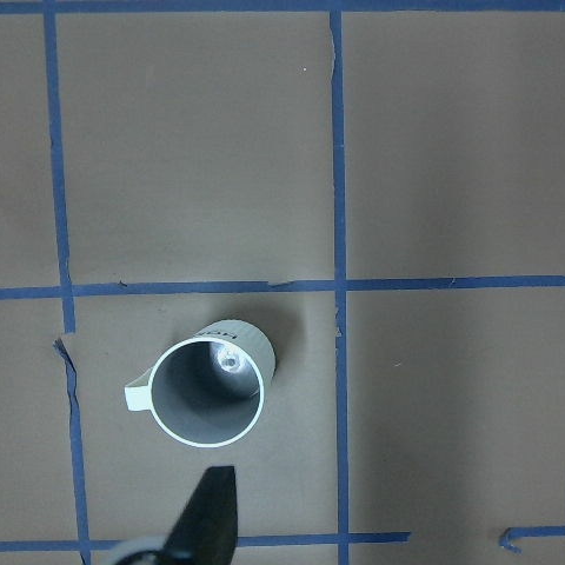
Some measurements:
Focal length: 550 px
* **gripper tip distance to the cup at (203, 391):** 14.1 inches.
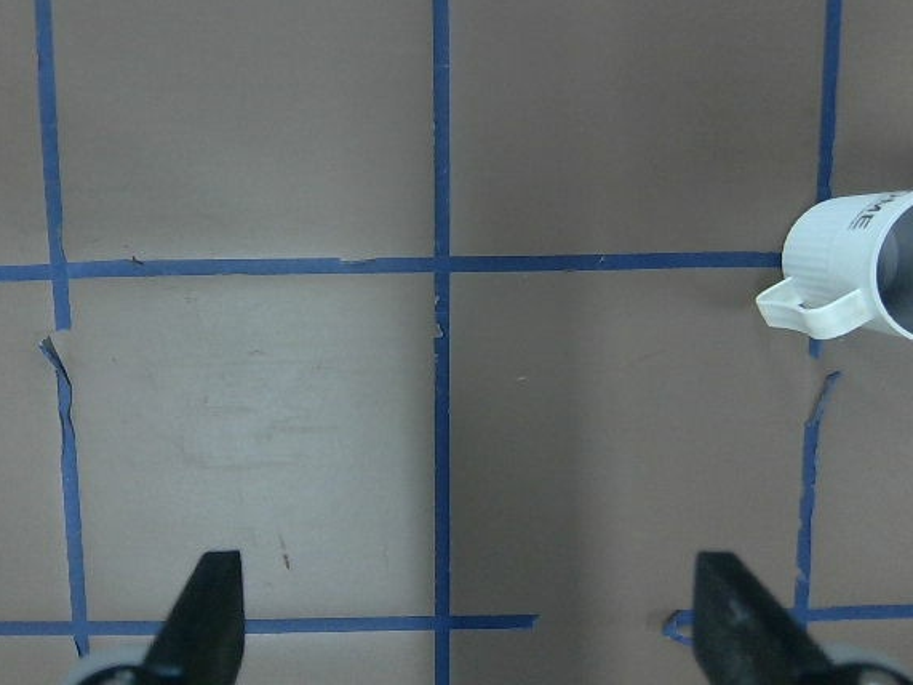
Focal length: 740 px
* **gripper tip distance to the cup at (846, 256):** 13.2 inches.
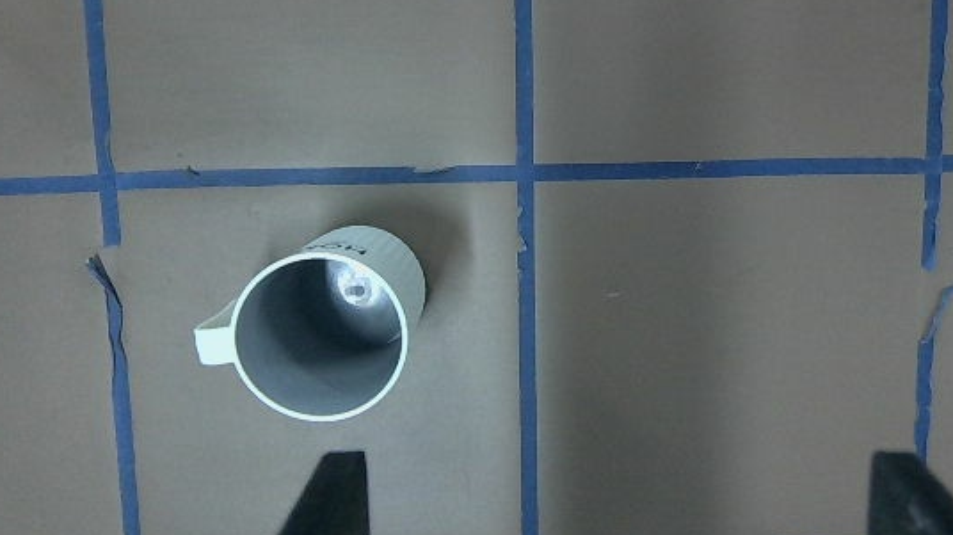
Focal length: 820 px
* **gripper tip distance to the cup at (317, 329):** 14.0 inches.
